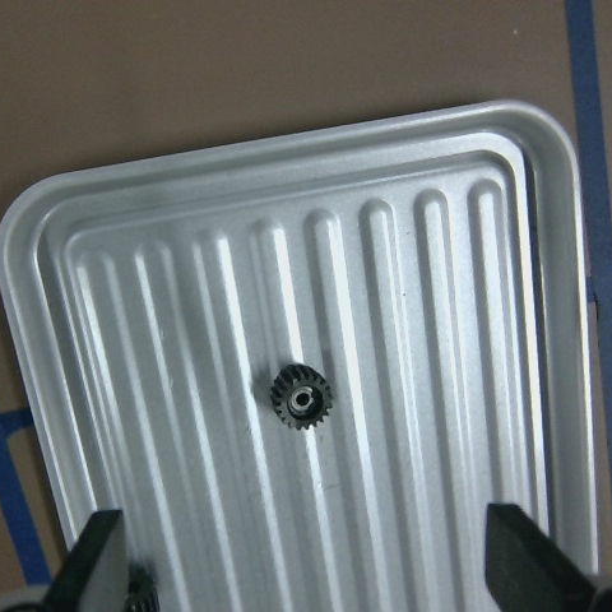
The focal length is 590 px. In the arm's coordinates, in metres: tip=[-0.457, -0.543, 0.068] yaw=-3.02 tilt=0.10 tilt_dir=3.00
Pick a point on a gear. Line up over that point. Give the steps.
Gear: at (301, 392)
Spot straight below the gripper: (272, 433)
Gap right in the picture ≈ 0.010 m
Gap up in the picture ≈ 0.019 m
Picture right, in the arm's axes = (cos(yaw), sin(yaw)) = (cos(-3.02), sin(-3.02)) = (-0.993, -0.121)
Picture up, in the arm's axes = (-sin(yaw), cos(yaw)) = (0.121, -0.993)
Move = gap right · picture right + gap up · picture up = 0.010 · (-0.993, -0.121) + 0.019 · (0.121, -0.993) = (-0.008, -0.020) m
Goal = tip + move = (-0.457, -0.543) + (-0.008, -0.020) = (-0.465, -0.563) m
Distance to move = √((-0.008)² + (-0.020)²) = 0.022 m
Lined up already (within 0.02 m)? 0.022 ≥ 0.02, so no
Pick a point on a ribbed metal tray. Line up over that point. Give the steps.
Ribbed metal tray: at (400, 255)
Spot straight below the gripper: (272, 433)
Gap right in the picture ≈ 0.048 m
Gap up in the picture ≈ 0.067 m
Picture right, in the arm's axes = (cos(yaw), sin(yaw)) = (cos(-3.02), sin(-3.02)) = (-0.993, -0.121)
Picture up, in the arm's axes = (-sin(yaw), cos(yaw)) = (0.121, -0.993)
Move = gap right · picture right + gap up · picture up = 0.048 · (-0.993, -0.121) + 0.067 · (0.121, -0.993) = (-0.040, -0.072) m
Goal = tip + move = (-0.457, -0.543) + (-0.040, -0.072) = (-0.497, -0.615) m
Distance to move = √((-0.040)² + (-0.072)²) = 0.082 m
Lined up already (within 0.02 m)? 0.082 ≥ 0.02, so no
